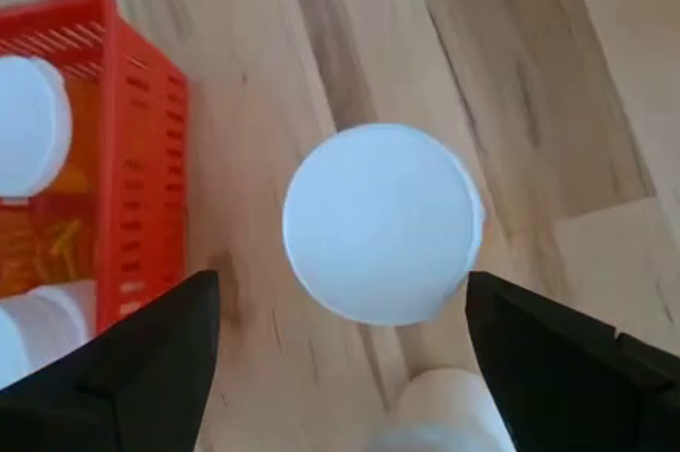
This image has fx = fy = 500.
The basket located at (x=68, y=30) closer than 200 millimetres to the fingertips? (Y/N)
Y

